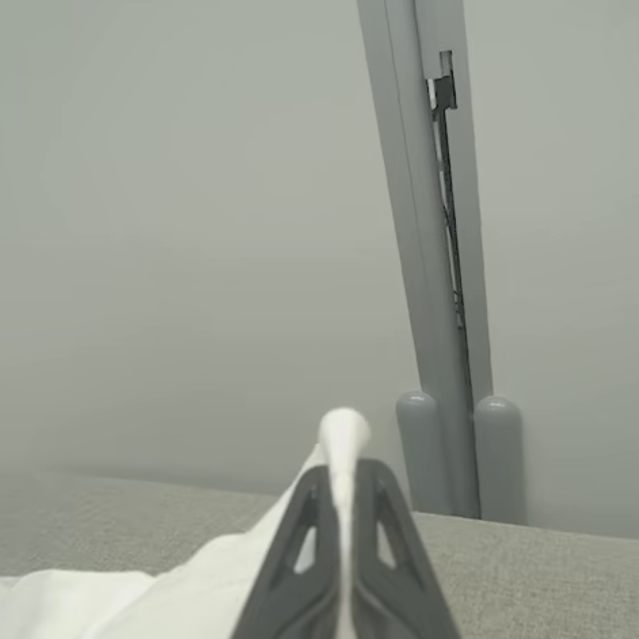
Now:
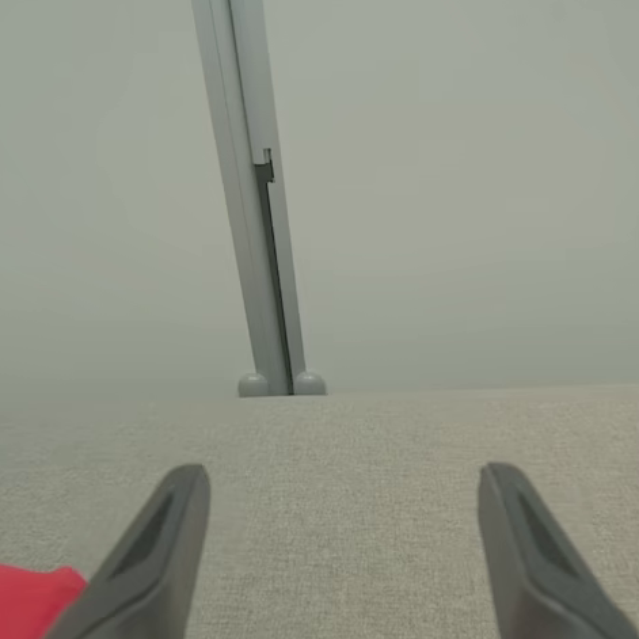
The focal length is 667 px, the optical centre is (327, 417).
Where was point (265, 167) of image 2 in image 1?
[444, 83]
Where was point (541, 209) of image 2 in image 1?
out of view
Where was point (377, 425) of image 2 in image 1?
out of view
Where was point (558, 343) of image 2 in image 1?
out of view
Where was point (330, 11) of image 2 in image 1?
out of view
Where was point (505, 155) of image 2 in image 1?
out of view
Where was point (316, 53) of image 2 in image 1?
out of view
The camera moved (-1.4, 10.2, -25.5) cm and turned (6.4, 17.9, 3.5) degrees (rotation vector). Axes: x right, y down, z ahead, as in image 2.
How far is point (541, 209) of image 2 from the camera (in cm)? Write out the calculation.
In image 1: out of view, so can't triangulate
Depth ≈ 71.4 cm
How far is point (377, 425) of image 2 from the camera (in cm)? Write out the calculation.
In image 1: out of view, so can't triangulate
Depth ≈ 44.9 cm
